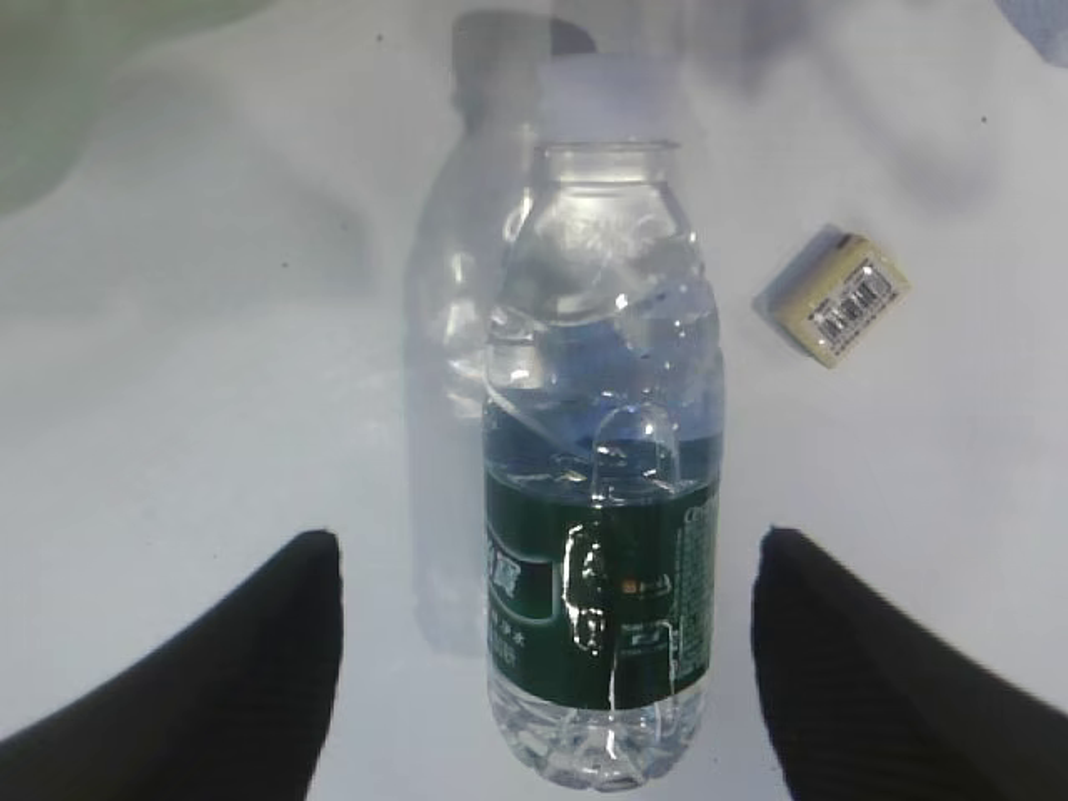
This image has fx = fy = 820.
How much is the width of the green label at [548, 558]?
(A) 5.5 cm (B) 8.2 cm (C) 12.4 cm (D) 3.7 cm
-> (A) 5.5 cm
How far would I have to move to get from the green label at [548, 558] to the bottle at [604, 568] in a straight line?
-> 1.3 cm
